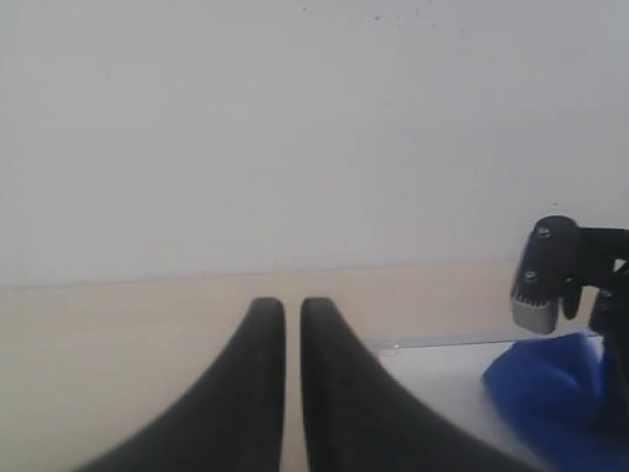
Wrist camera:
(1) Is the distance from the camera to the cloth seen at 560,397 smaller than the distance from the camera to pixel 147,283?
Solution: yes
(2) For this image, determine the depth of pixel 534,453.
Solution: 16.7 inches
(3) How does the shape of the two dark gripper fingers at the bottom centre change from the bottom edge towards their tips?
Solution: They taper, being wide at the bottom edge and narrow at the tips.
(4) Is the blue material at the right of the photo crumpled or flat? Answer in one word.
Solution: Crumpled
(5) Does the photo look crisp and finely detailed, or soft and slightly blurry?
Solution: The photo looks soft and slightly blurry.
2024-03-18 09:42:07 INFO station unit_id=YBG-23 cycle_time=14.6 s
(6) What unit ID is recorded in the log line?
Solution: The recorded unit ID is YBG-23.
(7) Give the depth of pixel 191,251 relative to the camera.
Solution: 27.4 inches
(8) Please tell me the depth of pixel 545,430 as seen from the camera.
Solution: 16.7 inches
